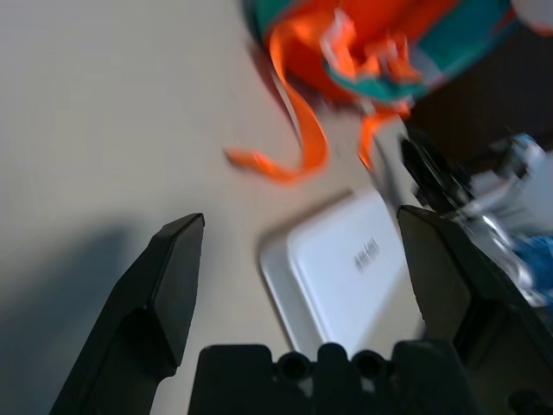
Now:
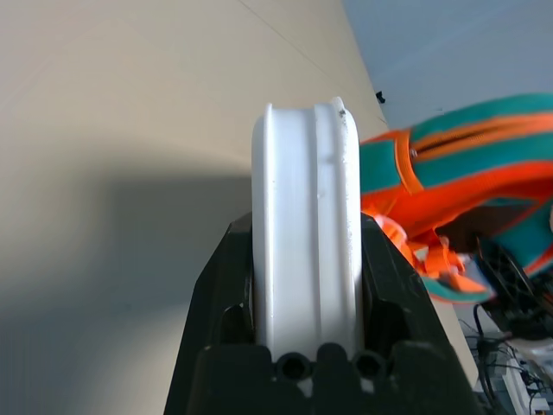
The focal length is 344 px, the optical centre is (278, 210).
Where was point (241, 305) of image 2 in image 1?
on the gripper
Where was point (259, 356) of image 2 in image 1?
on the gripper
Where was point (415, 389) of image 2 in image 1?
on the gripper
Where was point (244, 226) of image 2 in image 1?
on the gripper
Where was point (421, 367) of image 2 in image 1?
on the gripper
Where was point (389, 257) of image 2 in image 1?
on the gripper
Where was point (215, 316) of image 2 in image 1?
on the gripper
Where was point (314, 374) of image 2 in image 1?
on the gripper
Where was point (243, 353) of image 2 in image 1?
on the gripper
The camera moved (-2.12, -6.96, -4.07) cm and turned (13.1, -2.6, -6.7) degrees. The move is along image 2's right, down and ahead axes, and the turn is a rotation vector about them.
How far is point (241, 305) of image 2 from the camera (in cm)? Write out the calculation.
Match in image 1: it moves with the camera, so can't triangulate
Depth ≈ 7.8 cm
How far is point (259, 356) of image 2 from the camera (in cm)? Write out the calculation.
Match in image 1: it moves with the camera, so can't triangulate
Depth ≈ 6.3 cm
